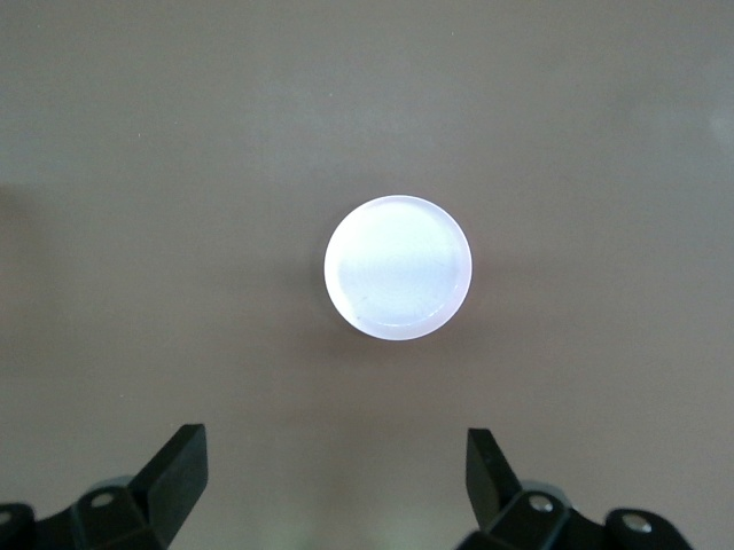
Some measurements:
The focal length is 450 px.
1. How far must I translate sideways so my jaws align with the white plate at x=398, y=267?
right: 0.051 m
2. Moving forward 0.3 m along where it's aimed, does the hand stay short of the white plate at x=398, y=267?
yes
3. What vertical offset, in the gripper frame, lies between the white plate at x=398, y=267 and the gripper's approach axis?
up: 0.024 m
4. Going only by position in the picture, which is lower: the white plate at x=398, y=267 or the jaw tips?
the jaw tips
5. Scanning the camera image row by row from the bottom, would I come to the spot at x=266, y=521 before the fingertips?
yes
